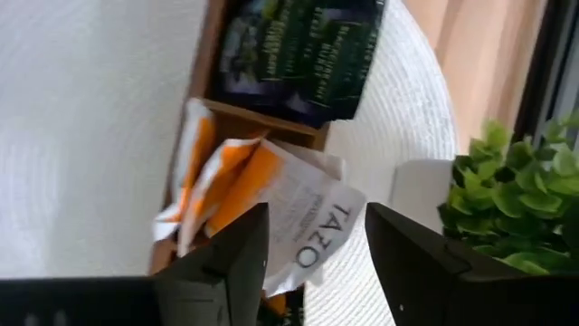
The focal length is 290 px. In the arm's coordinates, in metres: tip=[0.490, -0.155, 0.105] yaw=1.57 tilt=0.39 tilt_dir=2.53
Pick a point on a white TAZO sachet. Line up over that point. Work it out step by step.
White TAZO sachet: pixel (312, 217)
Where the gripper would land: (303, 199)
Gap right in the image: about 0.003 m
Gap up in the image: about -0.008 m
Image right, in the arm's axes = (cos(yaw), sin(yaw)) = (cos(1.57), sin(1.57)) = (0.001, 1.000)
Image up, in the arm's axes = (-sin(yaw), cos(yaw)) = (-1.000, 0.001)
Move = gap right * image right + gap up * image up = 0.003 * (0.001, 1.000) + (-0.008) * (-1.000, 0.001) = (0.008, 0.003) m
Target = tip + move = (0.490, -0.155) + (0.008, 0.003) = (0.498, -0.152) m
Length of the move = sqrt(0.008^2 + 0.003^2) = 0.009 m
Lined up already (within 0.02 m)? 0.009 < 0.02, so yes
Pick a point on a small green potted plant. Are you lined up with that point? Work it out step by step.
Small green potted plant: pixel (516, 208)
Where the gripper would land: (303, 199)
Gap right in the image: about 0.081 m
Gap up in the image: about 0.000 m
Image right, in the arm's axes = (cos(yaw), sin(yaw)) = (cos(1.57), sin(1.57)) = (0.001, 1.000)
Image up, in the arm's axes = (-sin(yaw), cos(yaw)) = (-1.000, 0.001)
Move = gap right * image right + gap up * image up = 0.081 * (0.001, 1.000) + 0.000 * (-1.000, 0.001) = (0.000, 0.081) m
Target = tip + move = (0.490, -0.155) + (0.000, 0.081) = (0.490, -0.074) m
Length of the move = sqrt(0.000^2 + 0.081^2) = 0.081 m
Lined up (within 0.02 m)? 0.081 >= 0.02, so no
